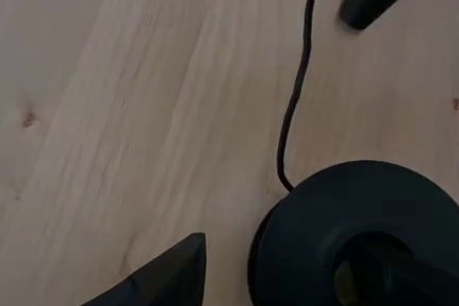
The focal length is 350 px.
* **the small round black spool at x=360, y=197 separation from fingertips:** 29 mm
